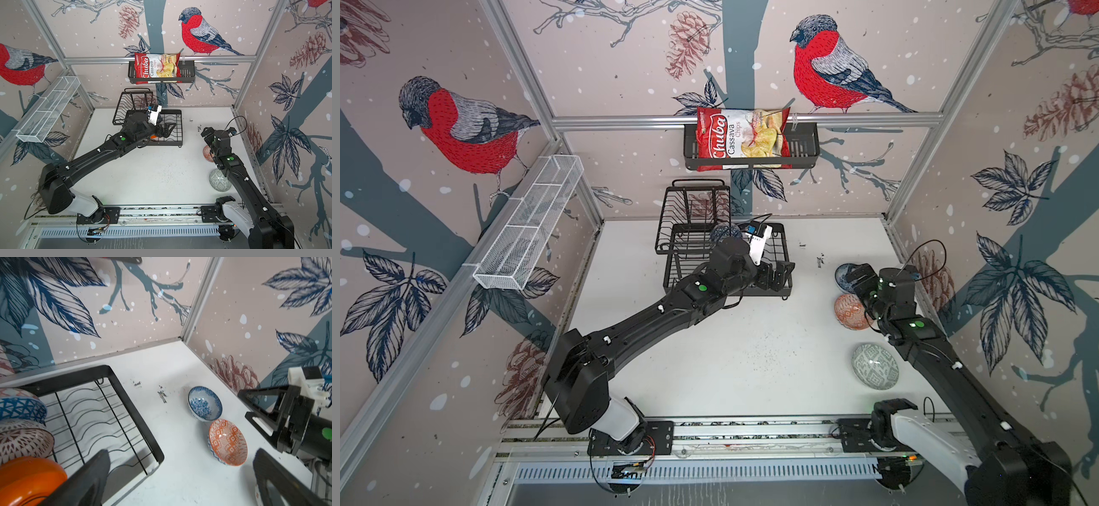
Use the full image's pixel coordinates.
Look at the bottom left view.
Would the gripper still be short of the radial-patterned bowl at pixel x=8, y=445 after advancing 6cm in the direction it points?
yes

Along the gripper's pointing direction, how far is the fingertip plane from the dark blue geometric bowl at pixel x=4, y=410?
13.1cm along the approach axis.

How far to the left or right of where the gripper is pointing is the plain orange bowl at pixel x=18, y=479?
My estimate is 20.8cm left.

